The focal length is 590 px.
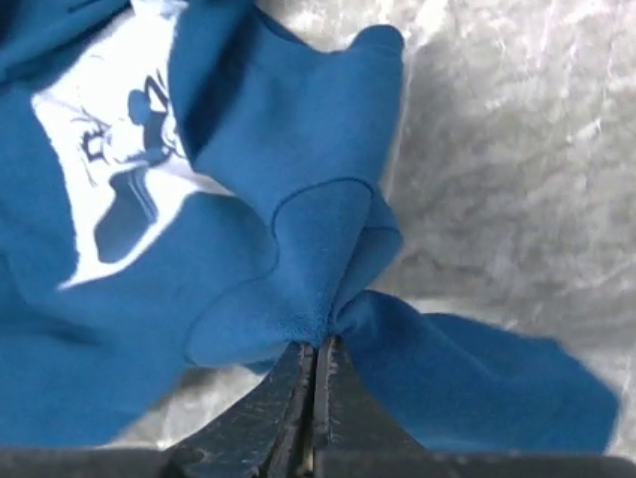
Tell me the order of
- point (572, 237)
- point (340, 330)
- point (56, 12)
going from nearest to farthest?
point (340, 330)
point (572, 237)
point (56, 12)

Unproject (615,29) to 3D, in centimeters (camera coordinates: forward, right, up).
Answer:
(28.2, 14.3, 10.1)

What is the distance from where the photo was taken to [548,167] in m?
0.29

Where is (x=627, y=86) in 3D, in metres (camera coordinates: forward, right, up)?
(0.278, 0.148, 0.073)

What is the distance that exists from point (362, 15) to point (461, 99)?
7.6 centimetres

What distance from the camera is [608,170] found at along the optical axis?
0.28 metres

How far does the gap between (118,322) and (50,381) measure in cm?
5.8

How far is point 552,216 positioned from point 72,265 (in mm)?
296

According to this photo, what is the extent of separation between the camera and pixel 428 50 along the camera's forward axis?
31.9 cm

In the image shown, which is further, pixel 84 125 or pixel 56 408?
pixel 84 125

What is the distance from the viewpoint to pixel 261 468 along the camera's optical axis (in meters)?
0.07

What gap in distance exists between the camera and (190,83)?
13.02 inches

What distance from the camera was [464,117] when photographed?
1.016 feet

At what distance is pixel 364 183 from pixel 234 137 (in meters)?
0.12

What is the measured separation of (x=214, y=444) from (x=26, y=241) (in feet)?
1.25

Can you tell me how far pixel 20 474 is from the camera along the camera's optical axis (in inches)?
1.31

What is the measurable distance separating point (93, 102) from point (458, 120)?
0.24 meters

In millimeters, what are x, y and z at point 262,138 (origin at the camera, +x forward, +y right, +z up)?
(280, -26, 47)

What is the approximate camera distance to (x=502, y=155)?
0.987 ft

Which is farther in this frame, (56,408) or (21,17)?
(21,17)

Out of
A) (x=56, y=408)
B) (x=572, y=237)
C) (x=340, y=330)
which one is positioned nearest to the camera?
(x=340, y=330)

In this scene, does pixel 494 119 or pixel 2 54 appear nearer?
pixel 494 119

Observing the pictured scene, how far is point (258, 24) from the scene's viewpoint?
0.35 metres
